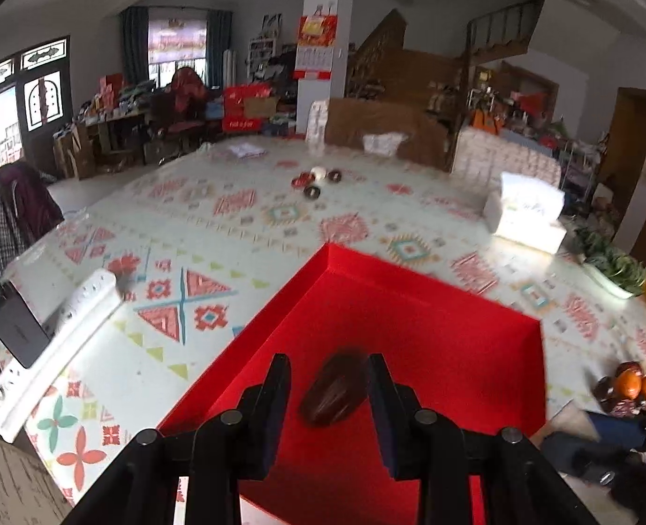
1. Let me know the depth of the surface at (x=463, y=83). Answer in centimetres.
239.1 centimetres.
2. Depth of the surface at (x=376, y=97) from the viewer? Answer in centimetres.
325.5 centimetres.
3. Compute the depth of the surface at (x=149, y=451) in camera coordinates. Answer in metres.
0.055 metres.
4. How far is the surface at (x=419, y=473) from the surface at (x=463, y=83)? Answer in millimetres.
3405 millimetres.
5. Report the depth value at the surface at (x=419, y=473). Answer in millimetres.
58 millimetres.
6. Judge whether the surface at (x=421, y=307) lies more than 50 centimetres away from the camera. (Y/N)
N.
